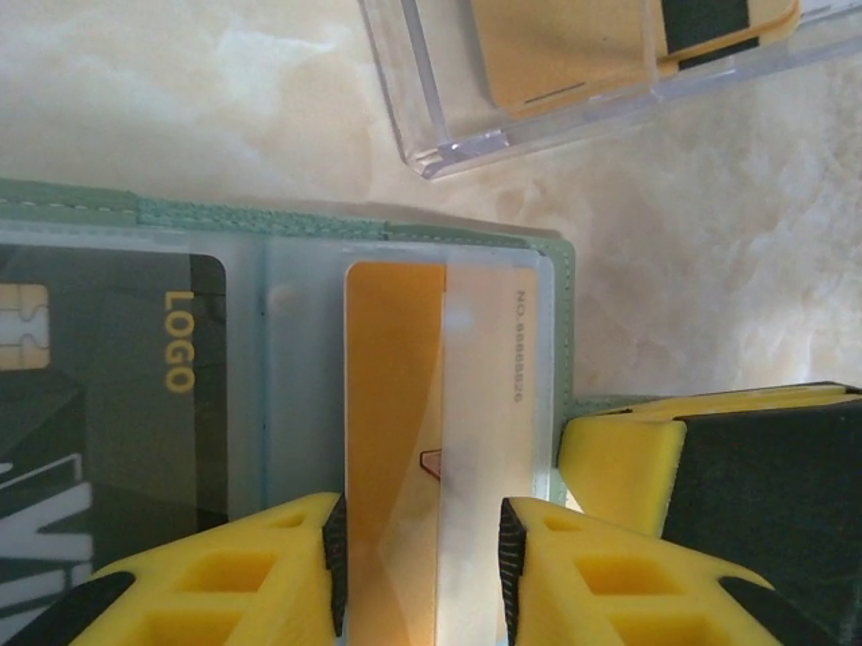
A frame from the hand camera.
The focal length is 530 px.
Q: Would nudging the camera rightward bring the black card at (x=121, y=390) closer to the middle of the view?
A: no
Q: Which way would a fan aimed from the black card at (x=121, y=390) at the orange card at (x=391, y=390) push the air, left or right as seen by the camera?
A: right
